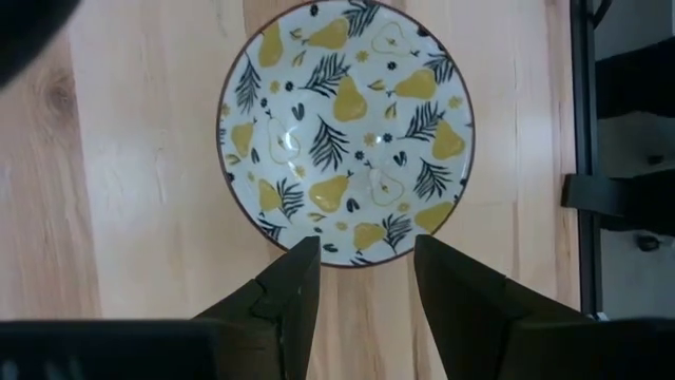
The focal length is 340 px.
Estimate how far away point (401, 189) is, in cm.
18.6
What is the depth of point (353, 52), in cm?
17.3
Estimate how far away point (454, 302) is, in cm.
7.9
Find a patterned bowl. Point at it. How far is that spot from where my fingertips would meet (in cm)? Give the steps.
Where the fingertips would meet: pixel (371, 252), depth ≈ 11.0 cm
Patterned bowl: pixel (345, 114), depth ≈ 19.7 cm
Ahead = object depth − fingertip depth = 19.7 − 11.0 = 8.7 cm
Right of the fingertips ≈ -0.7 cm
Down from the fingertips ≈ -6.4 cm
Total distance = √(ahead² + right² + down²) = √(8.7² + (-0.7)² + (-6.4)²) = 10.8 cm
